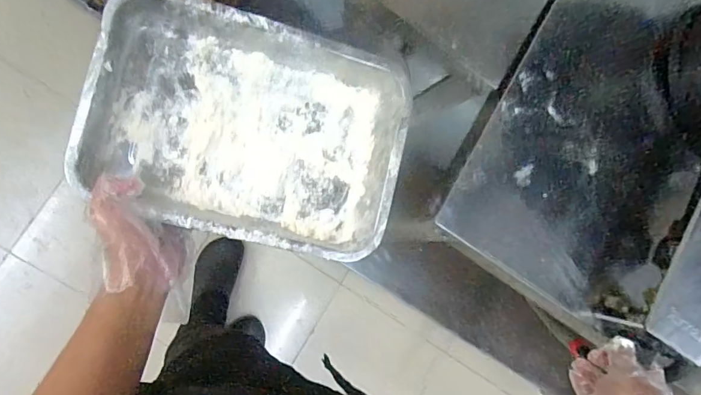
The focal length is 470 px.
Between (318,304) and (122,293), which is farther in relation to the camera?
(318,304)

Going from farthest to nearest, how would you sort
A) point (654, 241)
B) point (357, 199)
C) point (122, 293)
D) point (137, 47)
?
1. point (654, 241)
2. point (357, 199)
3. point (137, 47)
4. point (122, 293)

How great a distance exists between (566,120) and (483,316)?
931 millimetres

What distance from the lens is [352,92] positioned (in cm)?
53.4

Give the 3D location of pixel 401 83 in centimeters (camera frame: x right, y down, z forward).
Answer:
(5.0, -11.7, 50.4)

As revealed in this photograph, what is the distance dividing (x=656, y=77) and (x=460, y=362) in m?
0.998

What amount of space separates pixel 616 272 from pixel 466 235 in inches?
8.61

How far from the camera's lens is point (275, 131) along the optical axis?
1.650 feet

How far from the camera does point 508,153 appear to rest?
577 millimetres

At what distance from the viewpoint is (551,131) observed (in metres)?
0.603

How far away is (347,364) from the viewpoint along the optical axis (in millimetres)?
1385

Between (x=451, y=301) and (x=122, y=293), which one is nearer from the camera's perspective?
(x=122, y=293)

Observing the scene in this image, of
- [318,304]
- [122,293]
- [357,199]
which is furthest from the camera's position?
[318,304]

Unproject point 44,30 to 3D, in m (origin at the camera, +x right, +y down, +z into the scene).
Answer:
(-0.990, -0.541, 1.425)

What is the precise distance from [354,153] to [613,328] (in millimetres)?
371

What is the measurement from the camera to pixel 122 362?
35.3 centimetres

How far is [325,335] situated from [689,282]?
3.184ft

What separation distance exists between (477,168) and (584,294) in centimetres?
21.1

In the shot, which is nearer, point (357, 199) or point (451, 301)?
point (357, 199)

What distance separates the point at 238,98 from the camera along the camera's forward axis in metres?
0.491

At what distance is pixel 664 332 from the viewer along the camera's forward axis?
0.545m

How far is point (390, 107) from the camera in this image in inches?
20.51

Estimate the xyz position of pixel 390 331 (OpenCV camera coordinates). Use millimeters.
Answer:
(113, 404, 1429)
